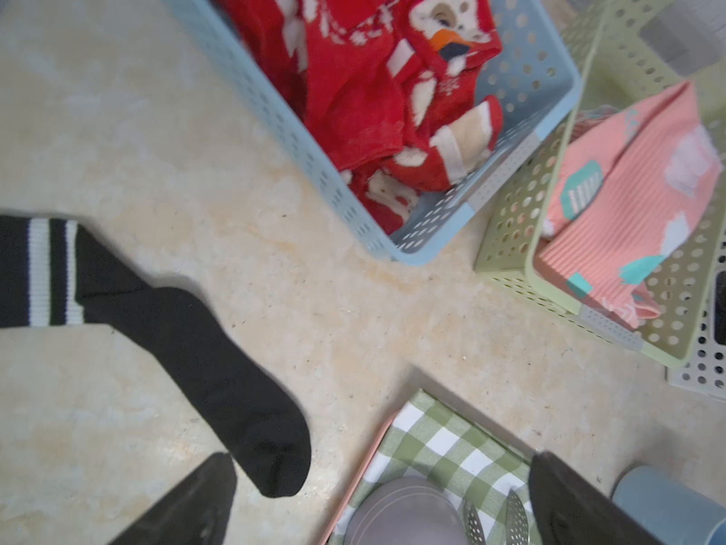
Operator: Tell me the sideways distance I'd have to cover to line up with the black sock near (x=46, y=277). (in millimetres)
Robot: 223 millimetres to the left to line up with the black sock near (x=46, y=277).
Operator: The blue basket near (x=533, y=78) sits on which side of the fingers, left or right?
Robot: Right, as far as I can tell.
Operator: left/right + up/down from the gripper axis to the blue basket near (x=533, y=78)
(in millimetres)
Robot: The in-plane displacement from the gripper axis to the blue basket near (x=533, y=78) amounts to 137 millimetres to the right and 121 millimetres up.
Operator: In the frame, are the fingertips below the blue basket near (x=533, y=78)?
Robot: Yes.
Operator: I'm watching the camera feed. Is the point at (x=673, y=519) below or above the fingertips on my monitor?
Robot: The point at (x=673, y=519) appears below the fingertips in the 2D image.
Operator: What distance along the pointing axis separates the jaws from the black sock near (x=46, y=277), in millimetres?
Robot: That'd be 127 millimetres.
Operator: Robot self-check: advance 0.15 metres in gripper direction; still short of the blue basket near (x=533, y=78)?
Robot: Yes
